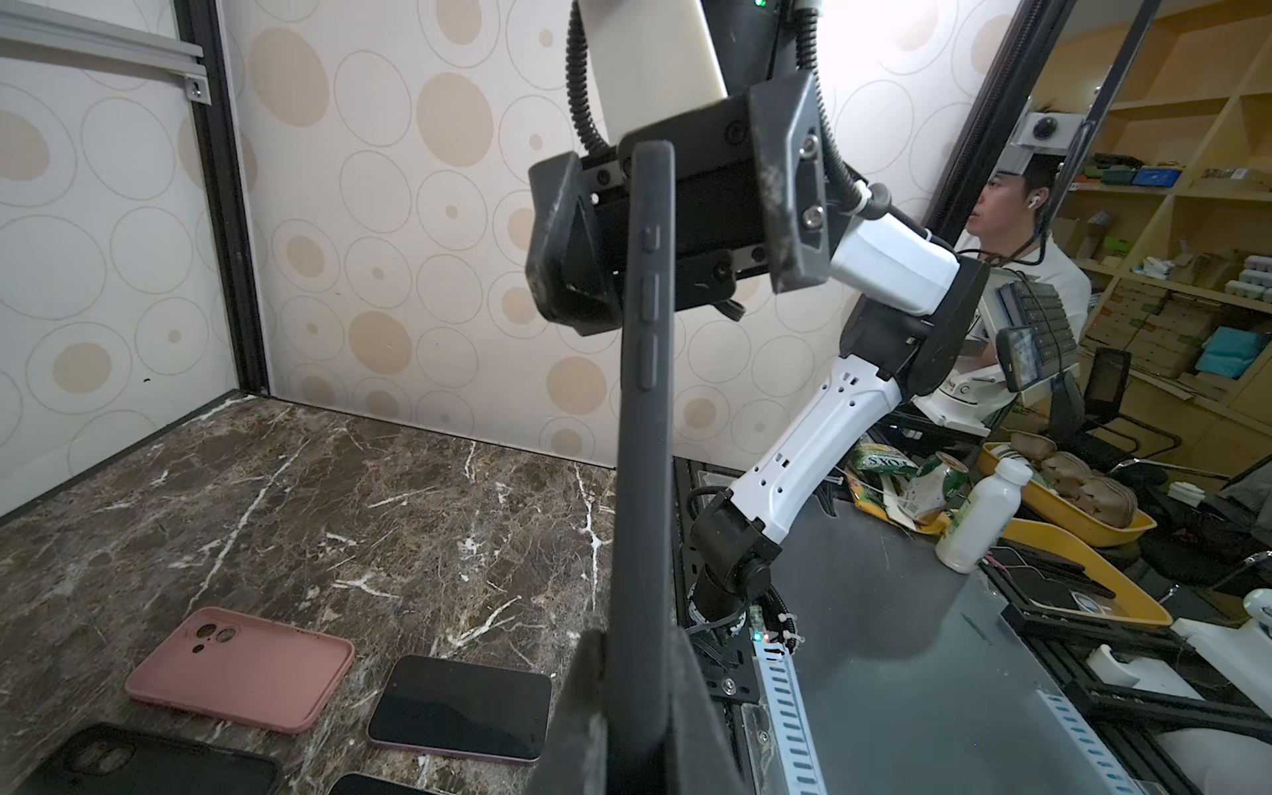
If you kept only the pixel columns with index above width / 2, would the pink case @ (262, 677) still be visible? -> no
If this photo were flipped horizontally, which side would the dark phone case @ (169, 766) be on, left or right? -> right
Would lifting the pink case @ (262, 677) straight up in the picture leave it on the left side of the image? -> yes
